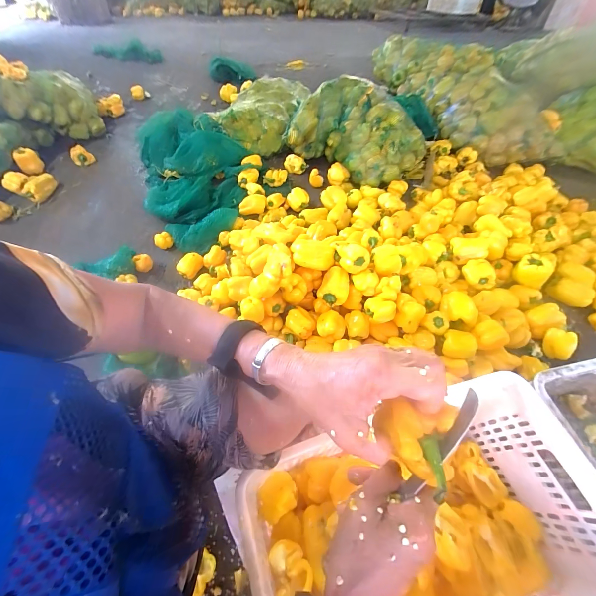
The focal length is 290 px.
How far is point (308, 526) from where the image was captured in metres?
0.487

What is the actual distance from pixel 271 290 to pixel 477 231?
82.4cm

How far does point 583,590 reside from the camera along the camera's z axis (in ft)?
1.530

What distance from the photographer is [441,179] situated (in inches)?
56.04

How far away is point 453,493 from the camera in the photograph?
63.5 centimetres

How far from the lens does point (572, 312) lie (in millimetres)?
994

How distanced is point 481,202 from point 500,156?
1.595 feet

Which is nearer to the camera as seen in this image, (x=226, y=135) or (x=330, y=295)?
(x=330, y=295)

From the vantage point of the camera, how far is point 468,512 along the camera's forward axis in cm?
55.4

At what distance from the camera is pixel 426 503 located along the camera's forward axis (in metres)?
0.223

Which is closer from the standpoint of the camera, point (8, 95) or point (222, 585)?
point (222, 585)

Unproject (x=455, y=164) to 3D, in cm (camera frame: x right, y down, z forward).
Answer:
(79.5, -67.0, 144.7)

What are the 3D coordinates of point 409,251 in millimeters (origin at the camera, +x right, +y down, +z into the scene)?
(337, -141, 866)

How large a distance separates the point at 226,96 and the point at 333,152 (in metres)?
1.031

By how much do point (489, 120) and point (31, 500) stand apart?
6.257 ft

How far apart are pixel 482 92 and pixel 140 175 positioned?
5.910 feet

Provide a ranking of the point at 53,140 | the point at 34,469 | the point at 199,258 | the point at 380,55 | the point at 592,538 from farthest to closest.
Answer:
the point at 380,55 > the point at 53,140 > the point at 199,258 > the point at 592,538 > the point at 34,469

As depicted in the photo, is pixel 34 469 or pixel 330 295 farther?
pixel 330 295

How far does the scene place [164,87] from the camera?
2.098 meters

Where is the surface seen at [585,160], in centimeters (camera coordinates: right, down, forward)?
(140.9, -67.4, 140.8)

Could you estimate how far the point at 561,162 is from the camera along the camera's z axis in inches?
57.51

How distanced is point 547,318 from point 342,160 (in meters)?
1.046

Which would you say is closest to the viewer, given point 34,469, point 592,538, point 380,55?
point 34,469
